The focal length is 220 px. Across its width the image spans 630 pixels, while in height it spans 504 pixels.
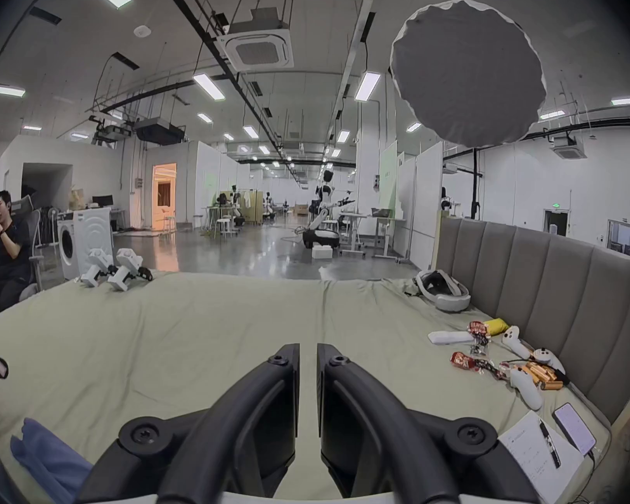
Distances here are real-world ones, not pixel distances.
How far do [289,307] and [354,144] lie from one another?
732.5 cm

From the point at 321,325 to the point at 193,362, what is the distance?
377mm

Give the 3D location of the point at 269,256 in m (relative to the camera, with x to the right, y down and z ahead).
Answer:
(-0.781, 0.079, 3.768)

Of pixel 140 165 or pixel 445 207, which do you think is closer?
pixel 445 207

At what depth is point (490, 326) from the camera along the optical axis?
21.58 inches

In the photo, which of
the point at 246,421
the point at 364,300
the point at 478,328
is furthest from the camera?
the point at 364,300

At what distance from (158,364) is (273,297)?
19.83 inches

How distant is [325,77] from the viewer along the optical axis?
5.226 meters

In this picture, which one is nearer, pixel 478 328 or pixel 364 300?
pixel 478 328

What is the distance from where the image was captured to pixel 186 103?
17.243ft

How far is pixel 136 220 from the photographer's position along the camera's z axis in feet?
18.752

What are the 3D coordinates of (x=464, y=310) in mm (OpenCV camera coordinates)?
(586, 224, 717)

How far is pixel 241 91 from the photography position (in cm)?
423.6

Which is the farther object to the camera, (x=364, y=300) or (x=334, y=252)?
(x=334, y=252)

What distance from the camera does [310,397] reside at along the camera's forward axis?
364 mm

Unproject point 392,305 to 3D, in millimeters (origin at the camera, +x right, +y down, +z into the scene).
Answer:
(293, 202, 788)

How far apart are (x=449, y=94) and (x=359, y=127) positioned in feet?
18.346

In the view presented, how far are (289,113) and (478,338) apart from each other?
26.213 feet

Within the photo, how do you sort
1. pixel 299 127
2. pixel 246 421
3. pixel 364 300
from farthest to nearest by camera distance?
pixel 299 127, pixel 364 300, pixel 246 421

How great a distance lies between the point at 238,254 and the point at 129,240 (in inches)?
144.39

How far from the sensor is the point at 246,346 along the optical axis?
50.9 cm

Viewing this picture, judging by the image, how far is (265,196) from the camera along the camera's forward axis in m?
6.886

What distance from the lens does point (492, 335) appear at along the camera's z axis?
0.533 m
